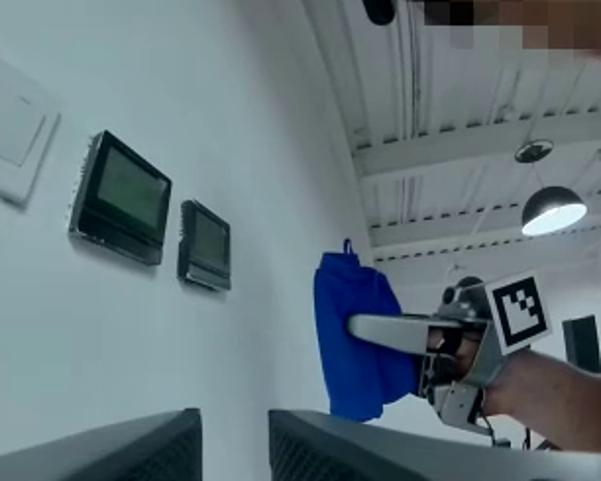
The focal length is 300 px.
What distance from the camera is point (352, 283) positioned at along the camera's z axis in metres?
0.294

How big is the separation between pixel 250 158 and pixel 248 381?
13.49 inches

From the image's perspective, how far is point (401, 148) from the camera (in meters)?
1.710

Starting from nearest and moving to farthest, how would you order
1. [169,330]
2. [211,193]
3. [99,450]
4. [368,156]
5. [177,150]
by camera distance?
1. [99,450]
2. [169,330]
3. [177,150]
4. [211,193]
5. [368,156]

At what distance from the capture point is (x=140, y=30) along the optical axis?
249mm

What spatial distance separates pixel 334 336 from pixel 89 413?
8.46 inches

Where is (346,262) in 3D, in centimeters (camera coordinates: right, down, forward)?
(4.7, 2.1, 30.2)

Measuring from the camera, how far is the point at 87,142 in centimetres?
18.0

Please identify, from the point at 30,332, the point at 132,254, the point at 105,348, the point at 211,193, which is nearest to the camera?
the point at 30,332

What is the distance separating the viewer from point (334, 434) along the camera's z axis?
81 millimetres

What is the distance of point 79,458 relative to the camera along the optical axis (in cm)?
5.0

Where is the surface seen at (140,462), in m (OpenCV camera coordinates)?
(-0.040, 0.060, 0.058)

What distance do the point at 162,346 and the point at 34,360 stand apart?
114 mm

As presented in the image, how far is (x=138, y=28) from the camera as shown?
24.6cm

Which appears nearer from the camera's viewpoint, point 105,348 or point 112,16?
point 105,348

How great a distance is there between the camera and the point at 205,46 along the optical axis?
0.387 metres

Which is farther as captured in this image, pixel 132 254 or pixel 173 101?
pixel 173 101

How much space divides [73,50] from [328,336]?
0.332m

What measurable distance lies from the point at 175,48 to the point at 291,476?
41.8 cm

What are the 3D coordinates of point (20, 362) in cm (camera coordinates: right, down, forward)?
(-15.3, 6.7, 11.0)

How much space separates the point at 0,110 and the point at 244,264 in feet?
1.060

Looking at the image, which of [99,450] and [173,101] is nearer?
[99,450]

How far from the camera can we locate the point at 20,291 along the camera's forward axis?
11.9 cm
